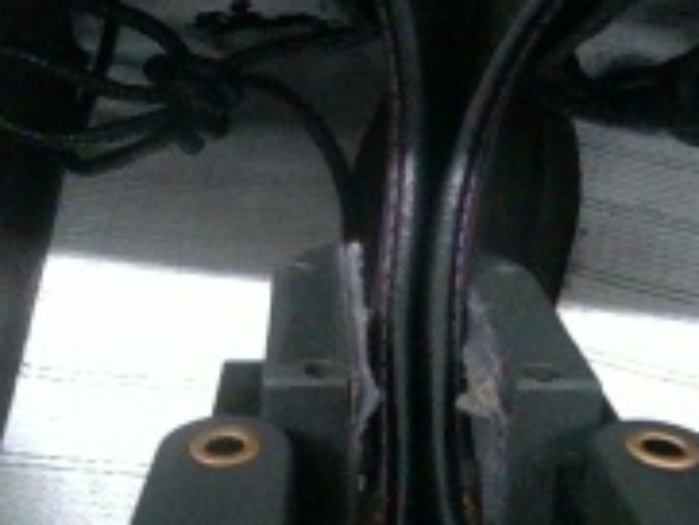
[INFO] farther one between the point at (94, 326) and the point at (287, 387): The point at (94, 326)
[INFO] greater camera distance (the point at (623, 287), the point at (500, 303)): The point at (623, 287)
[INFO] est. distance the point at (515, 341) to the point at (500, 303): 0.008m
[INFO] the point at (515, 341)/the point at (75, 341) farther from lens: The point at (75, 341)
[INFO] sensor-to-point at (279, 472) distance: 0.070m
